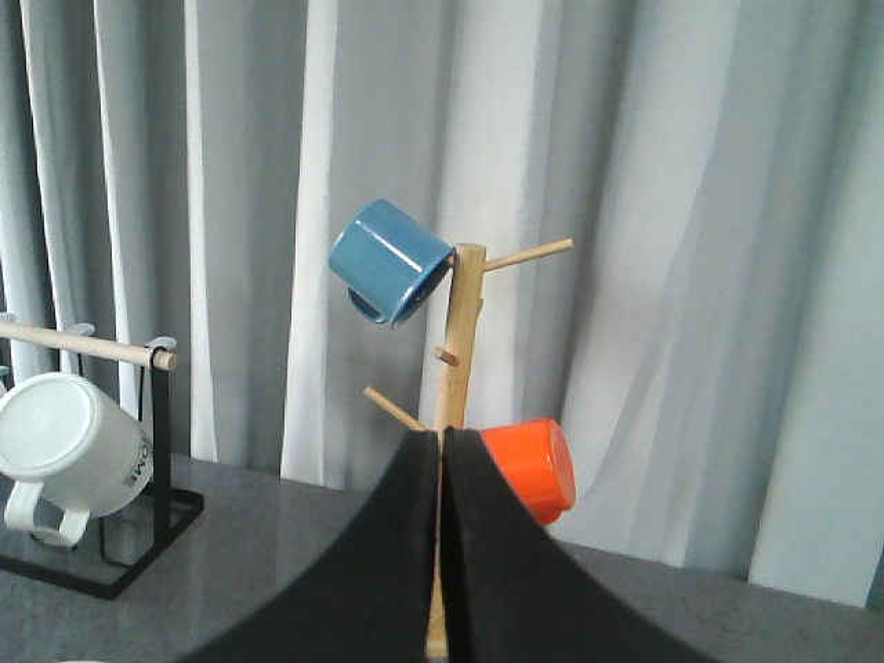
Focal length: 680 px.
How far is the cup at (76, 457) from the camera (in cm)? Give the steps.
Actual size ≈ 12.2 cm
Edges: (76, 376), (76, 543)
Size in the image = 543 − 376 = 167 px
Distance from the camera = focal length × actual size ÷ size in the image = 680 × 12.2 ÷ 167 = 49.7 cm
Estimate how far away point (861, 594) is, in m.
0.581
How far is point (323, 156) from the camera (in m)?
0.579
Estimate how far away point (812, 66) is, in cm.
50.5
